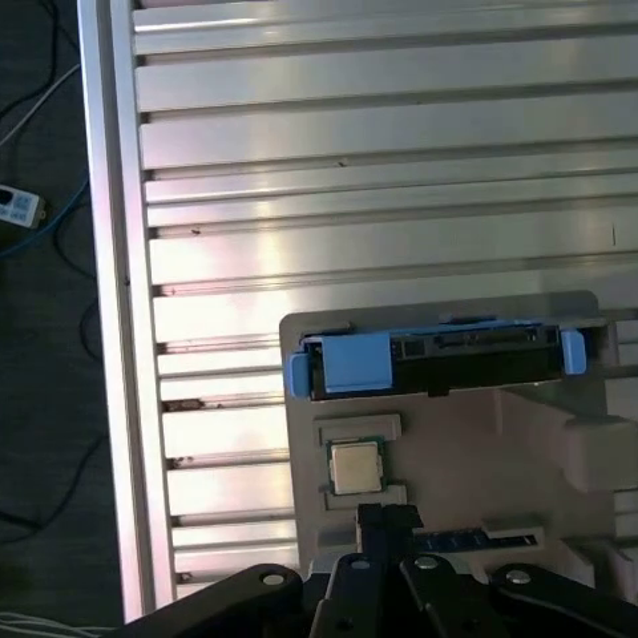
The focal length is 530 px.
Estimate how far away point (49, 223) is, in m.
1.194
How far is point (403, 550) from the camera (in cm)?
13.2
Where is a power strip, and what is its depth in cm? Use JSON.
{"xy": [24, 212], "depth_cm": 117.6}
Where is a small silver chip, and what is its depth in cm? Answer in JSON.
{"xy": [355, 461], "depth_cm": 34.3}
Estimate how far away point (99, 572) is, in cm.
120.6
